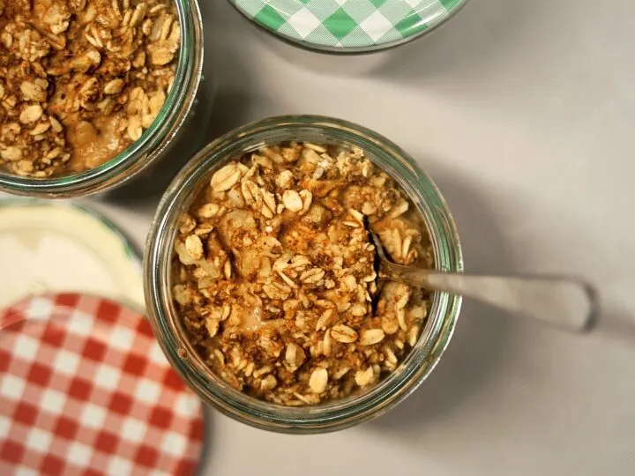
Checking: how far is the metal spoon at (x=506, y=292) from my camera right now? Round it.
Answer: About 28 cm.
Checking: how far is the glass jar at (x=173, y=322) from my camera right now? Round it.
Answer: About 35 cm.
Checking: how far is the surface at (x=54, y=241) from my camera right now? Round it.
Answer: About 39 cm.
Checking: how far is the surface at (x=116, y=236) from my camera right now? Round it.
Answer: About 38 cm.
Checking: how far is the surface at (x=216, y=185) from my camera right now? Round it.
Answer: About 34 cm.
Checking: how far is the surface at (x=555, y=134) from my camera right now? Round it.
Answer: About 40 cm.
